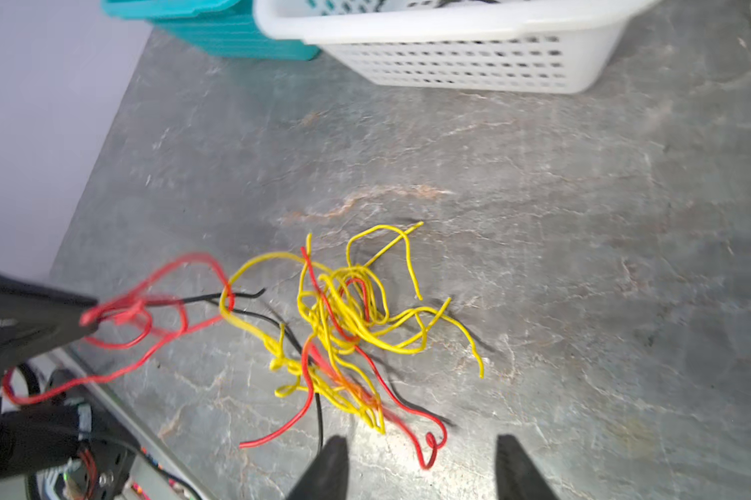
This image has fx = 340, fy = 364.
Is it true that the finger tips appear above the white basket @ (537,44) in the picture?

no

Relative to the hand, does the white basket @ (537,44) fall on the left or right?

right

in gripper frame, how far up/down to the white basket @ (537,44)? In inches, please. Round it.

4 up

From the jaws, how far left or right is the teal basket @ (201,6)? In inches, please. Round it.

7 to the left

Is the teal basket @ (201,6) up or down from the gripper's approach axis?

up

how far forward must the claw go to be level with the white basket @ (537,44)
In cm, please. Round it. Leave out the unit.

15

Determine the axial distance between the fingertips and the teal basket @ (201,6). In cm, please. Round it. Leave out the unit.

27

